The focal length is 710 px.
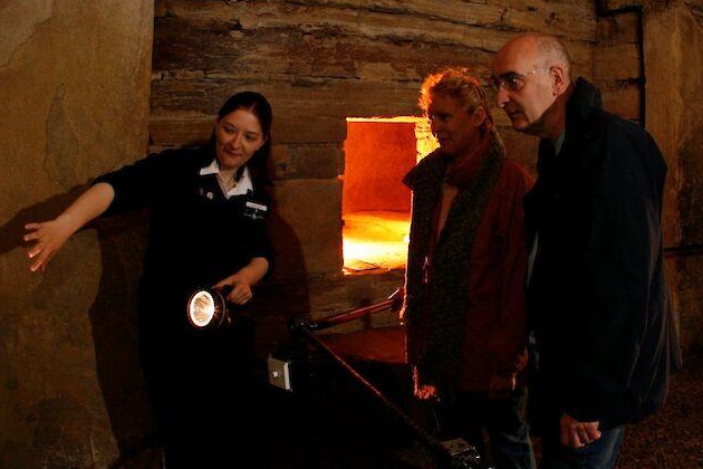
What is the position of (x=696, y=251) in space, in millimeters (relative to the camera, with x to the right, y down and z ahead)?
(2754, 140, 5284)

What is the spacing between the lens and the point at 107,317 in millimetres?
3523

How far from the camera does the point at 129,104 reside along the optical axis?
11.4 ft

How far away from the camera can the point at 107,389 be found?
11.7 ft

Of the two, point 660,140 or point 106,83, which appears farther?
point 660,140

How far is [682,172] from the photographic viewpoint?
5207 millimetres

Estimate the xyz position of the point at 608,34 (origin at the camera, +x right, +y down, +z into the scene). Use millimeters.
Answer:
(2124, -1655, 5456)

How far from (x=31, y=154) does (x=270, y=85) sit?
4.46 ft

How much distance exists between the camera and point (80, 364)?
3.52 m

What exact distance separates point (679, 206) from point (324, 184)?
9.34 ft

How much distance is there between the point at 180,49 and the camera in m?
4.02

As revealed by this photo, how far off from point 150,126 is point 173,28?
1.82 ft

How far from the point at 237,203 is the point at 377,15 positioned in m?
2.03

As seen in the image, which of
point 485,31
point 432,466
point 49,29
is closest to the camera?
point 49,29

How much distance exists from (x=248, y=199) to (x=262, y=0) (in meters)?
1.64

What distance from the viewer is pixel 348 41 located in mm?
4409

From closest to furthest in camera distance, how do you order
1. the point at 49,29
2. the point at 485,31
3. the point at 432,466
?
the point at 49,29 → the point at 432,466 → the point at 485,31

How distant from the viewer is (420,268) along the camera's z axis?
290cm

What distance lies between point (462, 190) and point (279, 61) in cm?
197

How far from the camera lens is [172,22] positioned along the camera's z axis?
4.00 m

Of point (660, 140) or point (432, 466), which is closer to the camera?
point (432, 466)

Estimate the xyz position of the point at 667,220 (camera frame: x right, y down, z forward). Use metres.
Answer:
(2.52, -0.11, 5.30)
